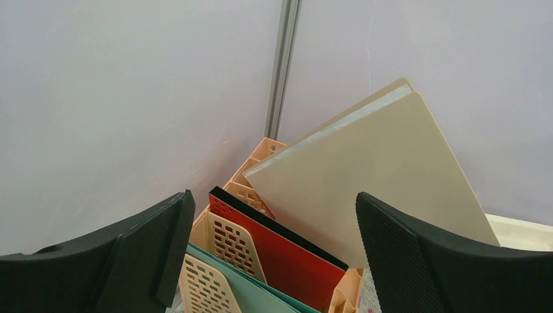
Query: Given the gripper's current pointing direction, how far ahead of the fingertips is the red folder at 287,250?
Result: 8.4 cm
Query: Say whether the arm needs to shift left or right to align with the red folder at 287,250.
Result: Right
